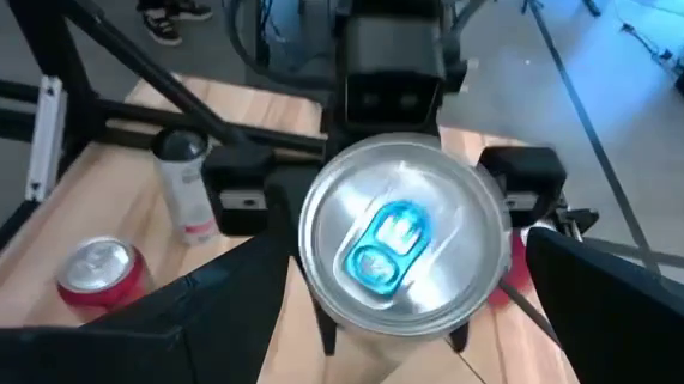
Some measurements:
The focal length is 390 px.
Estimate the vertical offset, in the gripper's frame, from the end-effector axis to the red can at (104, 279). 5.2in down
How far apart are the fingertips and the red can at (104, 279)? approximately 12.8in
